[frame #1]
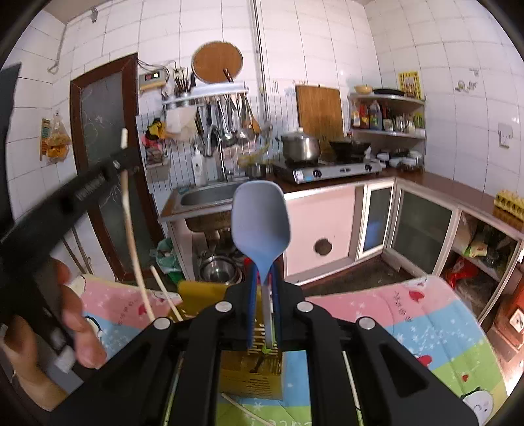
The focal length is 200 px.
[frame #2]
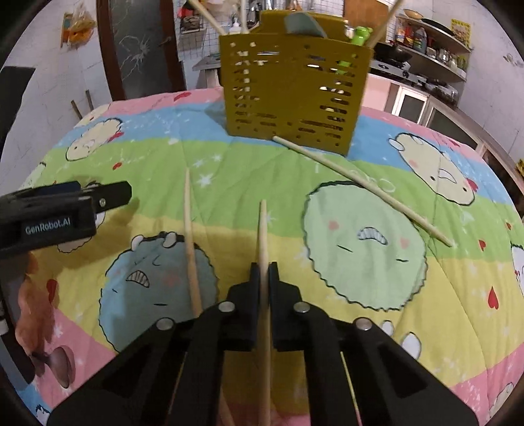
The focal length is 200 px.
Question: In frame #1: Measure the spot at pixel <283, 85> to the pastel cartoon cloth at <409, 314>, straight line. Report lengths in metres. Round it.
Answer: 1.6 m

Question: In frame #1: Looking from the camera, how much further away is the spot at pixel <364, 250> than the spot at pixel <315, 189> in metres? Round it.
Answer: 0.3 m

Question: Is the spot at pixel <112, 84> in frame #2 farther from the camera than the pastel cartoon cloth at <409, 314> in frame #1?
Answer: Yes

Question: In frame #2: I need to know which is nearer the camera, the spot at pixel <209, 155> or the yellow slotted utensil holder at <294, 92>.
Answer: The yellow slotted utensil holder at <294, 92>

